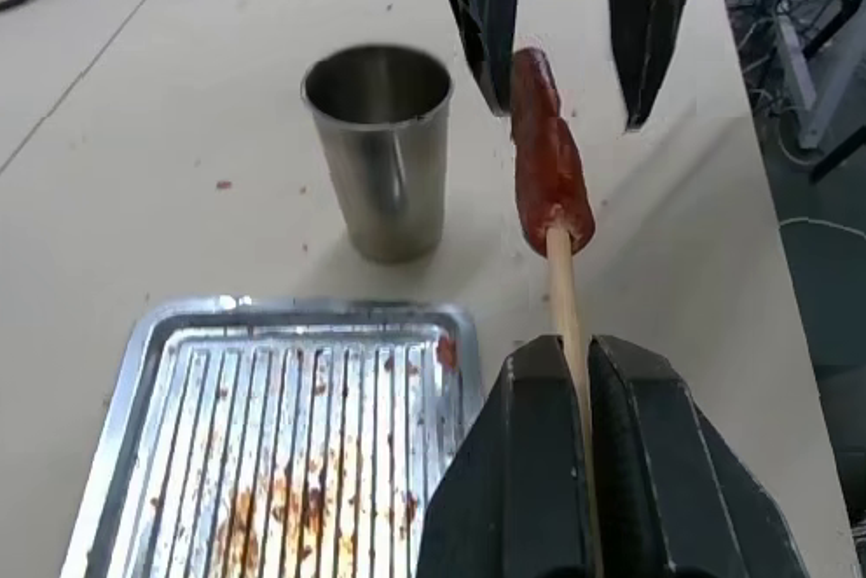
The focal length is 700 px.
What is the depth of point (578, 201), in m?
0.144
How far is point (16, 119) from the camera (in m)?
0.379
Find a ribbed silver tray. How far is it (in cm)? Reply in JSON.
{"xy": [278, 444], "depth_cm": 25.7}
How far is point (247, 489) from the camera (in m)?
0.245
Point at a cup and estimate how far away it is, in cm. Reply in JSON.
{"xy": [376, 98], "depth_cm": 30.5}
